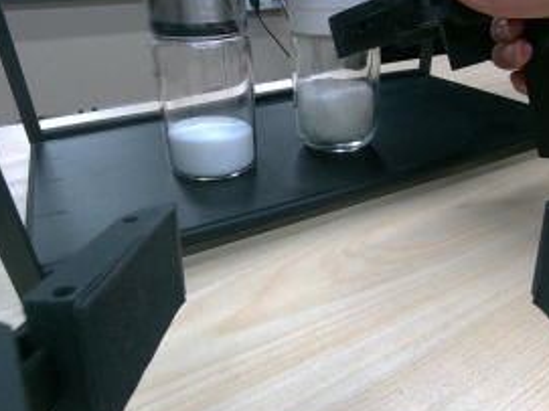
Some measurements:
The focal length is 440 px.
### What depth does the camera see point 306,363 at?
about 16.4 centimetres

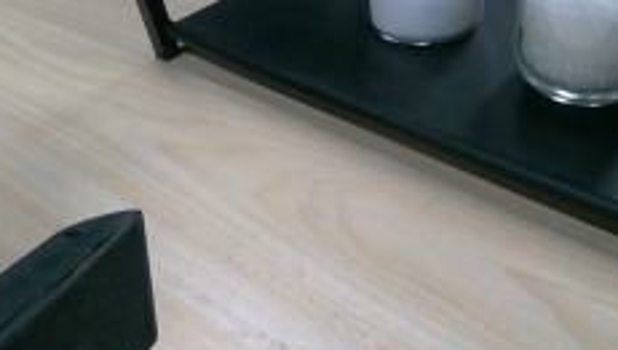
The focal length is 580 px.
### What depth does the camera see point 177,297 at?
about 19.4 centimetres

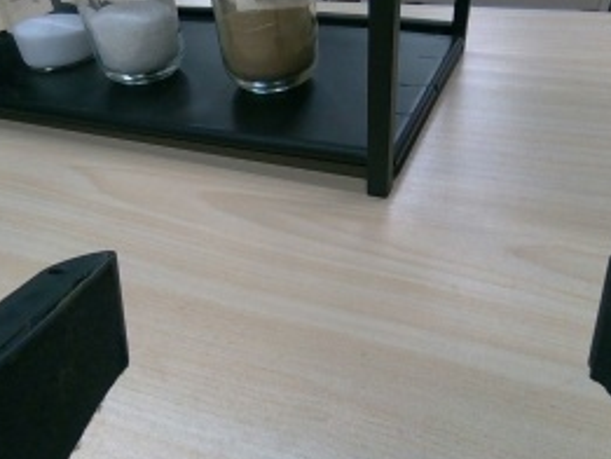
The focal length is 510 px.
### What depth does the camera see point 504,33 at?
about 40.6 centimetres

